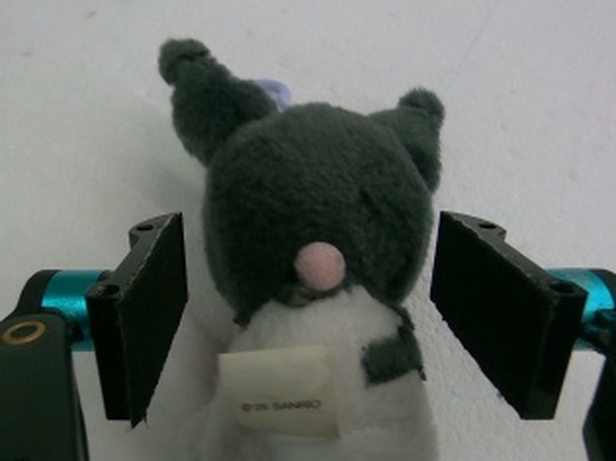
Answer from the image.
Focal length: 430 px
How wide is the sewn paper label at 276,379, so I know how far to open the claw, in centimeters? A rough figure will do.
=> ~2 centimeters
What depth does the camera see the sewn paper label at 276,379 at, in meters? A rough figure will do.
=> ~0.07 meters
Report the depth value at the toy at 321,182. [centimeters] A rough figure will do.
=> ~9 centimeters
